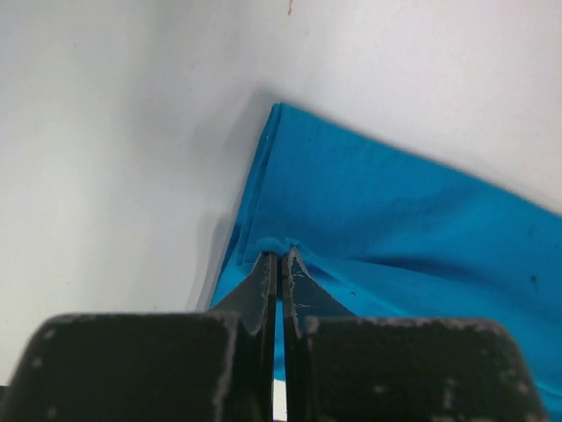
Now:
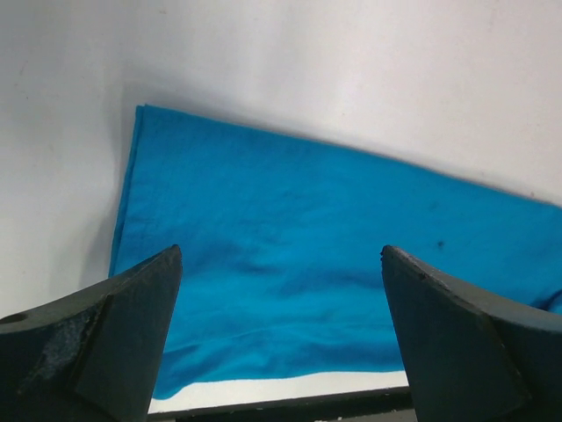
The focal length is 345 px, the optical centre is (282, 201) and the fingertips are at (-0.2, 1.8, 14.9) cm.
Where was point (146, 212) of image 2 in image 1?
[281, 186]
